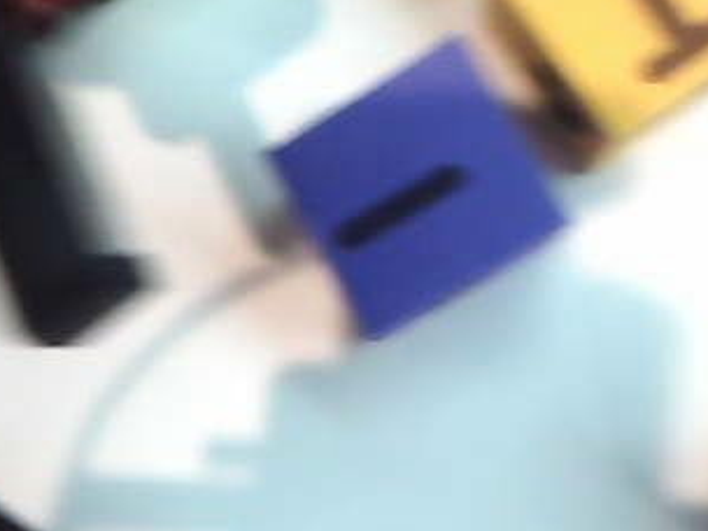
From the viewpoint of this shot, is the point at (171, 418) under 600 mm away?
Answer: yes
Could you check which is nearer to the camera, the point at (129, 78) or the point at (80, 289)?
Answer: point at (80, 289)
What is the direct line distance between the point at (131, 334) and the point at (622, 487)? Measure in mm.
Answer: 137
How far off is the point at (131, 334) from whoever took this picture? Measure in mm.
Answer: 292
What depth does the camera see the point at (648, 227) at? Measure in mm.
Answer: 279
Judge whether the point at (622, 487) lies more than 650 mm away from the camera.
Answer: no
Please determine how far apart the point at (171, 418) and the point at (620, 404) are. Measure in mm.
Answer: 119
